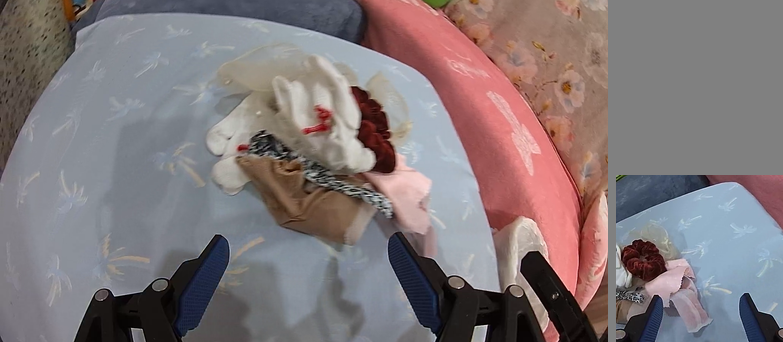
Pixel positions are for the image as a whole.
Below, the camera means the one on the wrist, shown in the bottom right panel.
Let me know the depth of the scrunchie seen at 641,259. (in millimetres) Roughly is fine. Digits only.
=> 274
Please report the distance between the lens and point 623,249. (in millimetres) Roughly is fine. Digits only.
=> 289
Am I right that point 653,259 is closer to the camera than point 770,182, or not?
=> Yep
